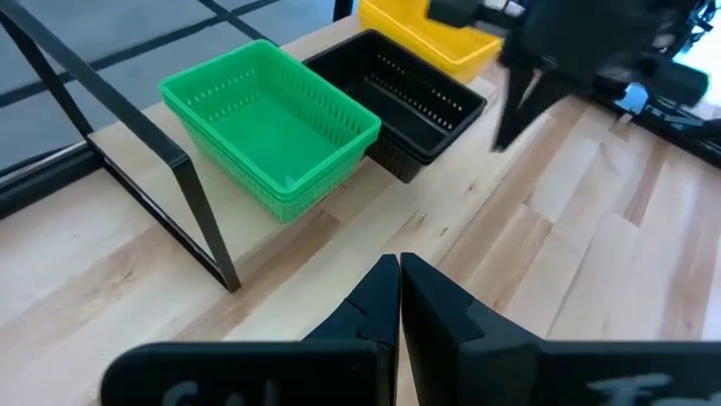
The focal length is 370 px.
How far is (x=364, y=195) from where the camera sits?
1.351 ft

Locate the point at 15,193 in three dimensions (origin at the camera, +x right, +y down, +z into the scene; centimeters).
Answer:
(-31.4, -1.2, 32.5)

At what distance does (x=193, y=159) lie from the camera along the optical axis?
13.57 inches

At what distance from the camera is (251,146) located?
34.8 cm

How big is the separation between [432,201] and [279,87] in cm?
20.7

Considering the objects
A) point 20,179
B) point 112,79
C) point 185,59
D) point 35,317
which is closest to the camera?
point 35,317

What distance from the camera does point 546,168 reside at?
487 millimetres

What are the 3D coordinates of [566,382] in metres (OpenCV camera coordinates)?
(0.020, 0.018, 0.036)

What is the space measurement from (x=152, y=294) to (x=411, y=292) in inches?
11.93

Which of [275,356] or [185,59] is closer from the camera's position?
[275,356]

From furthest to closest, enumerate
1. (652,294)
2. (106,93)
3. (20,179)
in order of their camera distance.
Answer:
(652,294) → (20,179) → (106,93)

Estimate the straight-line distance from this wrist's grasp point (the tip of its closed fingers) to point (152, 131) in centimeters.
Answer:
14.9

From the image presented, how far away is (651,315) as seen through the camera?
15.06 inches

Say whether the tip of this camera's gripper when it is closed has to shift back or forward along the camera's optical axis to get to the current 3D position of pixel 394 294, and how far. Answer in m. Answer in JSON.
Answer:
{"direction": "back", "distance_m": 0.032}

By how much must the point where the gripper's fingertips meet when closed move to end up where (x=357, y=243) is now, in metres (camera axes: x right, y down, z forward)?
(-0.017, 0.018, 0.267)

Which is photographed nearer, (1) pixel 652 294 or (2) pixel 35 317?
(2) pixel 35 317

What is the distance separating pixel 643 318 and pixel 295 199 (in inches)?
14.98

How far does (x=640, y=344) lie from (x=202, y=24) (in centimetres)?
230.4

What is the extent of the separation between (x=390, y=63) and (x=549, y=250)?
0.913ft

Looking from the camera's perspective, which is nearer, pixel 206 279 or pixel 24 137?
pixel 206 279

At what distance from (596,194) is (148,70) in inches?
72.55

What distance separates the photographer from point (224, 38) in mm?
1878

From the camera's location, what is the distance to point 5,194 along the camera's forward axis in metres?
0.322

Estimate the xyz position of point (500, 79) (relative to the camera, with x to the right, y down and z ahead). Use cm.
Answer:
(22.2, -20.7, 59.1)

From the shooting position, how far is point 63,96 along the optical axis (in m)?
0.302

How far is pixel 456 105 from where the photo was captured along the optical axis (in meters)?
0.394

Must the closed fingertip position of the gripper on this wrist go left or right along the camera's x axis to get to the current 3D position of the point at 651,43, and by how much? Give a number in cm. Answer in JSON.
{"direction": "right", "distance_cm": 13.9}
